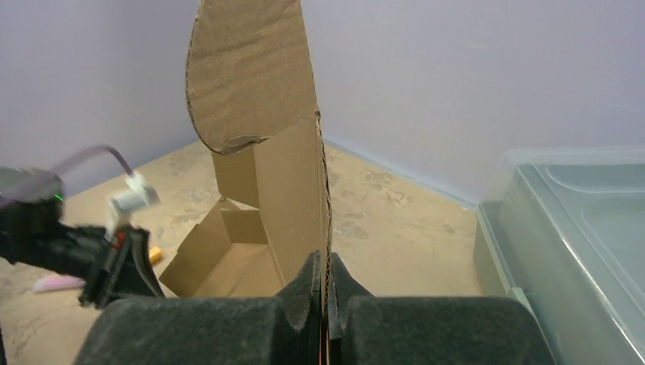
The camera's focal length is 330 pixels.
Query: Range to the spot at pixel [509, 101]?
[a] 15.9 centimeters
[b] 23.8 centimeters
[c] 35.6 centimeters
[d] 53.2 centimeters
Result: [d]
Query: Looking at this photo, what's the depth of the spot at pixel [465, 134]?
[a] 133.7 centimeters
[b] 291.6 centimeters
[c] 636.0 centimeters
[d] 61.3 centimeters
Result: [d]
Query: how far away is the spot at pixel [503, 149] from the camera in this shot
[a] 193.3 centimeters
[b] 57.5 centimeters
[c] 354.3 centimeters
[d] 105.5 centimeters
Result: [b]
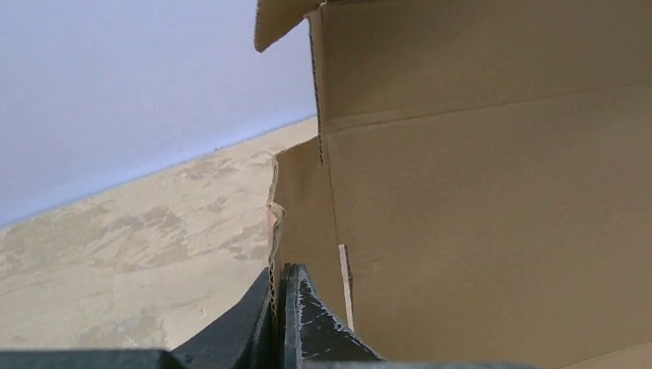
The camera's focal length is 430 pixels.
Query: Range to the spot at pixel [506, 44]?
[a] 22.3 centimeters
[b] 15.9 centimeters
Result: [a]
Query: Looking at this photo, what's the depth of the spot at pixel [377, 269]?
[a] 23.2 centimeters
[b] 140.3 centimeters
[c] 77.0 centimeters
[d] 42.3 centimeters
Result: [a]
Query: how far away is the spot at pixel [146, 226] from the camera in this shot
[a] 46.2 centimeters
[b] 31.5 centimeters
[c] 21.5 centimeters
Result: [a]
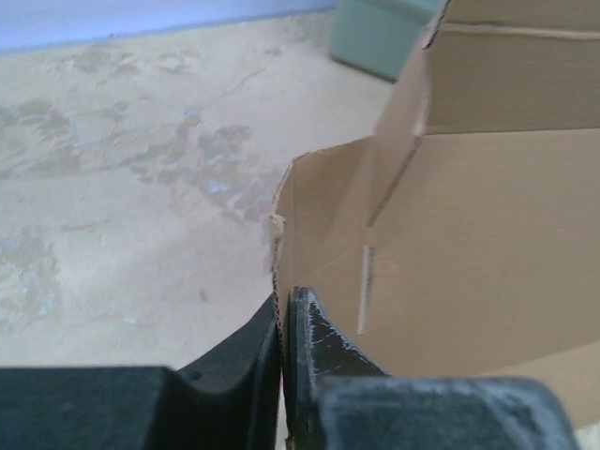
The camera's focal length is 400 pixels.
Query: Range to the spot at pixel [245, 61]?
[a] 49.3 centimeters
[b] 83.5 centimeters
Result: [a]
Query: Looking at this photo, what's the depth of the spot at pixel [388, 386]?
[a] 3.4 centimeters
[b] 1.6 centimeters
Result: [a]
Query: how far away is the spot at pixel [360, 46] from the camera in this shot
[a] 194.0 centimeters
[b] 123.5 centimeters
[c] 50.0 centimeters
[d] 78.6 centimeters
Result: [c]
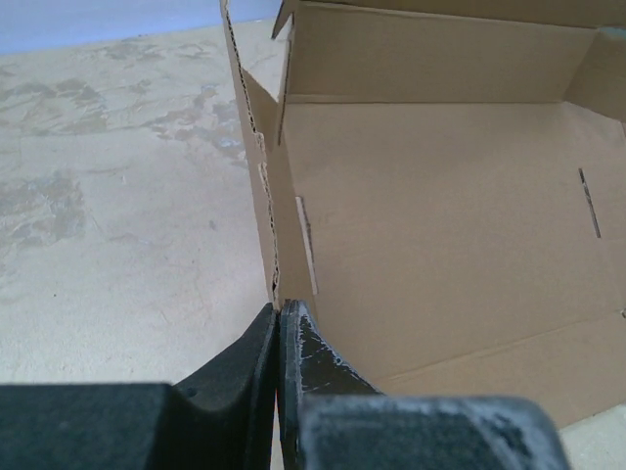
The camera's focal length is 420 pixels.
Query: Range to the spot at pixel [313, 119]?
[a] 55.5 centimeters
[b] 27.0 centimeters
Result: [b]
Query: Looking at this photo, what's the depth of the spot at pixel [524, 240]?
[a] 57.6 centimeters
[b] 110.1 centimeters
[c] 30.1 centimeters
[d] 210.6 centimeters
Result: [c]
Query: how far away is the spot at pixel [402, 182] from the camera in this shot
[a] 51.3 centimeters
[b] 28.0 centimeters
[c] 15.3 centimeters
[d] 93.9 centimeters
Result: [b]
